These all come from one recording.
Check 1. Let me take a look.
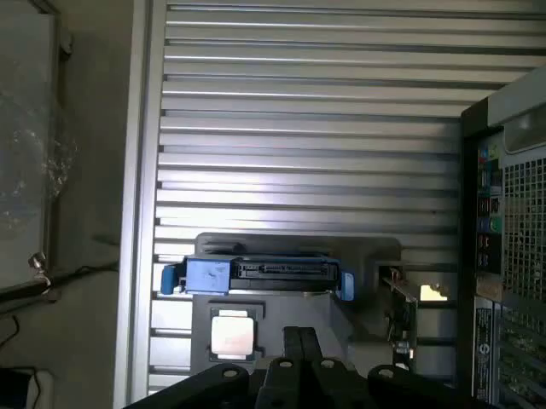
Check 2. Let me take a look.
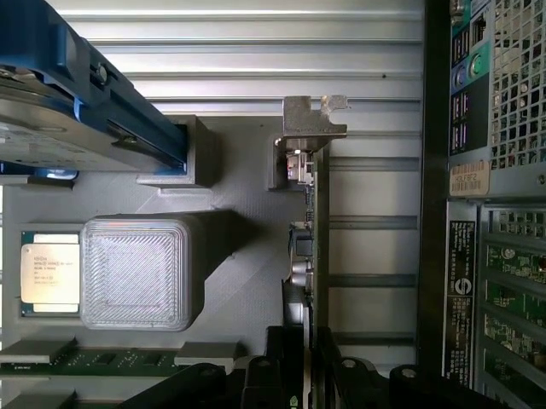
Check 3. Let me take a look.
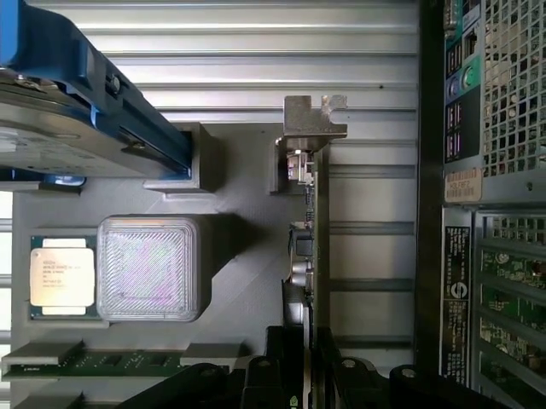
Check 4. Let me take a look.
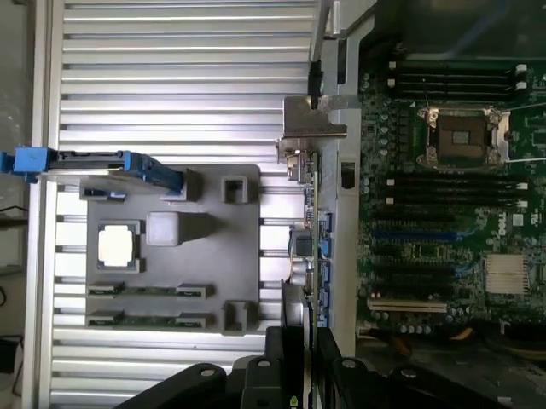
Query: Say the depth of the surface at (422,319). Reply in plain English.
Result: I'd say 38.2 centimeters.
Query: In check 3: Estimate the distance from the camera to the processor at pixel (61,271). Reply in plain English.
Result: I'd estimate 21.5 centimeters.
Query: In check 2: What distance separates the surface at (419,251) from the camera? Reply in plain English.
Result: Close to 20.9 centimeters.
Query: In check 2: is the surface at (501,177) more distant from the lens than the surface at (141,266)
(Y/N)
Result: Y
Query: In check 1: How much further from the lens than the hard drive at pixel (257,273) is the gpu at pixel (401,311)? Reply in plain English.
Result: It's 9.2 centimeters farther away.
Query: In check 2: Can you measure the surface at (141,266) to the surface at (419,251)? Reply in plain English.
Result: Around 17.9 centimeters, point to point.
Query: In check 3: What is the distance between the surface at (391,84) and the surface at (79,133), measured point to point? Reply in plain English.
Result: Around 20.2 centimeters, point to point.
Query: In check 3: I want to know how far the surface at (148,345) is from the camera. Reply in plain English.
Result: Somewhere near 22.7 centimeters.
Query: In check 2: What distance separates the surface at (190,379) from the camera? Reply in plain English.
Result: Approximately 8.9 centimeters.
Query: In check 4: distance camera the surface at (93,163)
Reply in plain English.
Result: Roughly 27.2 centimeters from the viewpoint.
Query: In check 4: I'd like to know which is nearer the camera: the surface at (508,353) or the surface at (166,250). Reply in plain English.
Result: The surface at (508,353), I think.
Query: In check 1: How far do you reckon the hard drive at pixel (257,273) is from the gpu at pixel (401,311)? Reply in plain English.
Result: Best guess: 16.3 centimeters.
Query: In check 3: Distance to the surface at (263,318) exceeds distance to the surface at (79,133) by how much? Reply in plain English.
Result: Around 11.1 centimeters, I think.
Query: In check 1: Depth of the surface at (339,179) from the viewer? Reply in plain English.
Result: Close to 36.4 centimeters.
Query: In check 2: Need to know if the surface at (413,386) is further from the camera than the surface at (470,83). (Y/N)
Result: N
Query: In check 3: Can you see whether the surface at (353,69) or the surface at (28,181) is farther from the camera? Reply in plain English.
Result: The surface at (353,69) is more distant.
